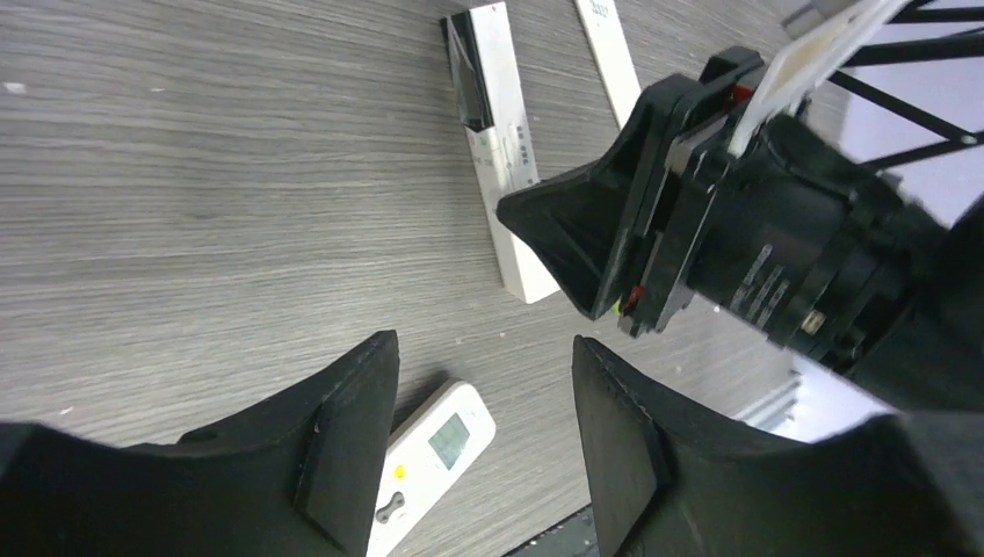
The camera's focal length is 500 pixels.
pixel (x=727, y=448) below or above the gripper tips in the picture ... below
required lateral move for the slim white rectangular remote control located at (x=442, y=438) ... left
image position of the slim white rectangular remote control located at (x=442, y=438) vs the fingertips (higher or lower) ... lower
